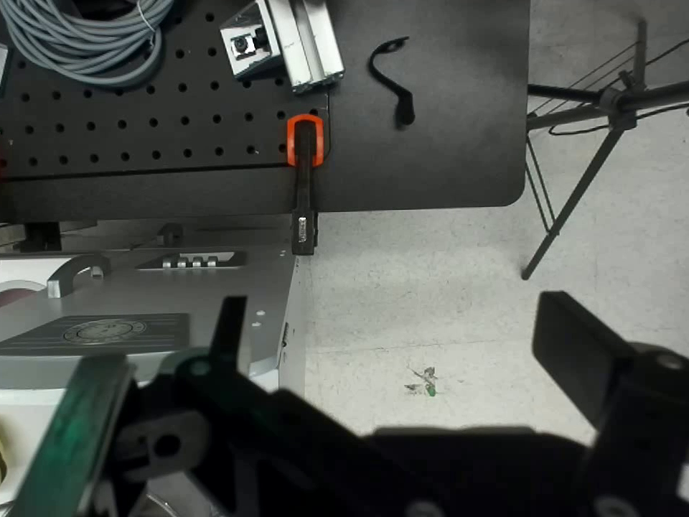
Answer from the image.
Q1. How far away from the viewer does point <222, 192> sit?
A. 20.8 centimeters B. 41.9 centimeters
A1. B

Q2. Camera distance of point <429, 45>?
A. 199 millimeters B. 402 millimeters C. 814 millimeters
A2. B

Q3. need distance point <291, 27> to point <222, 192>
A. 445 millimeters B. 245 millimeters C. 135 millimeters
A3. C

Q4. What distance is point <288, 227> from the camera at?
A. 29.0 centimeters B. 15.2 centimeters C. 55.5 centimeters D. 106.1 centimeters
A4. D

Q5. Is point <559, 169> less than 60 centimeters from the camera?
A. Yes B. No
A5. B

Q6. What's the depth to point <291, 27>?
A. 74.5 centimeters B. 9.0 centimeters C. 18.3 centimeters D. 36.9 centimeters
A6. D

